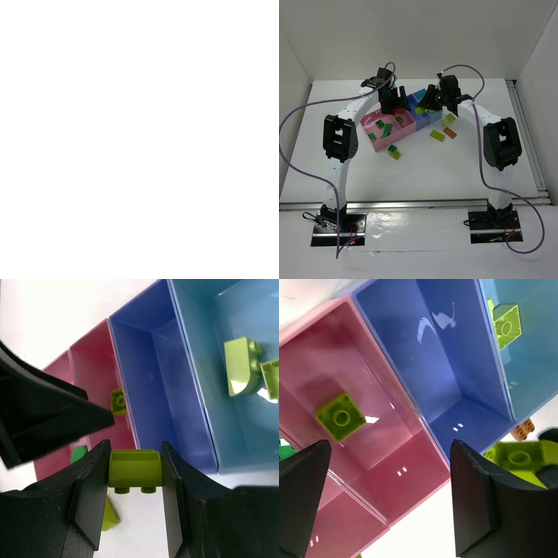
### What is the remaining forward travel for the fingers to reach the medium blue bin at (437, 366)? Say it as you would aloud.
Eleven centimetres

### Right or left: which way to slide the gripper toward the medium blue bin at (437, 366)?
Right

